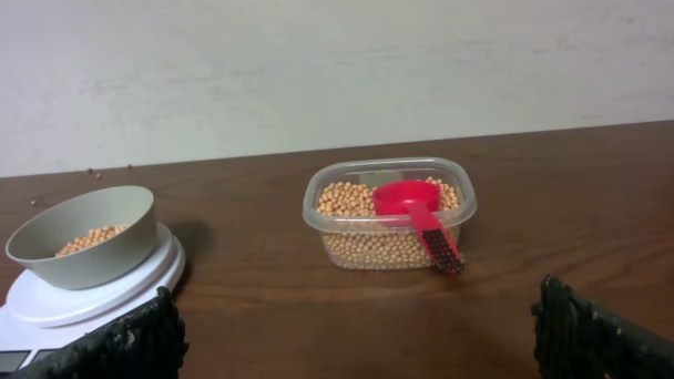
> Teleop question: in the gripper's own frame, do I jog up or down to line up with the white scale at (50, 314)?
You'd move down.
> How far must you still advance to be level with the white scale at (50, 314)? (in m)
0.157 m from the fingertips.
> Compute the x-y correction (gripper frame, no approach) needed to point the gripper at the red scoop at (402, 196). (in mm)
Go 49 mm to the right and 77 mm down.
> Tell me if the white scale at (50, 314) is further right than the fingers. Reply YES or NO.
NO
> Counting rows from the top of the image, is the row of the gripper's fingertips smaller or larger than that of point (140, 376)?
The row number is smaller for the gripper's fingertips.
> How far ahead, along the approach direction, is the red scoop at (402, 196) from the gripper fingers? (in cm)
25.1 cm forward.
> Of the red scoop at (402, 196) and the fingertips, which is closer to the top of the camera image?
The red scoop at (402, 196) is nearer the top of the camera image than the fingertips.
